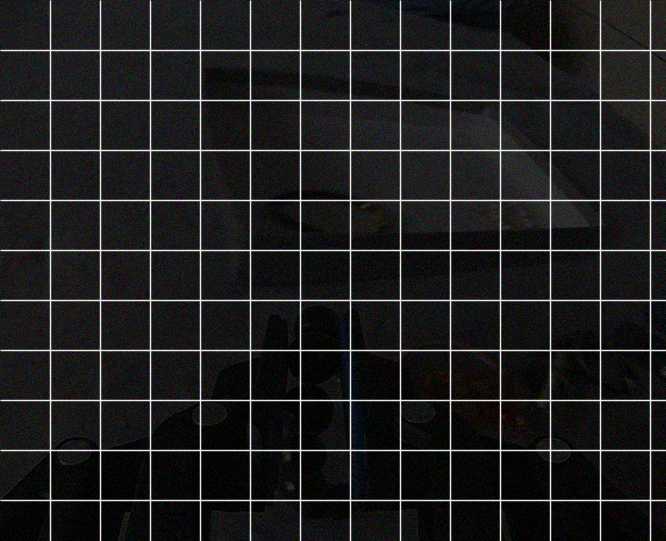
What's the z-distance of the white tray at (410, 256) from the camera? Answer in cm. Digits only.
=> 23.9
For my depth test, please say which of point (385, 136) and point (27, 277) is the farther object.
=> point (385, 136)
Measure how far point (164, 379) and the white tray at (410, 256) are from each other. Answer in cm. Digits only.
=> 14.1
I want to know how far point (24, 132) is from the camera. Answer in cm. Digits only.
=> 24.4
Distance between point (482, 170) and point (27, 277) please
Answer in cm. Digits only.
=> 36.4
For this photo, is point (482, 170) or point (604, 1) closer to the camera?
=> point (482, 170)
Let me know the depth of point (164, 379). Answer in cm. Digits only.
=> 17.1
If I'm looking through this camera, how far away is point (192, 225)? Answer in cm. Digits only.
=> 23.9
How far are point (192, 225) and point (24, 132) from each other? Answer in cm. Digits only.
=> 15.2
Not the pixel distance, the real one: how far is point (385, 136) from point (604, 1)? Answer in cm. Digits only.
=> 155.2
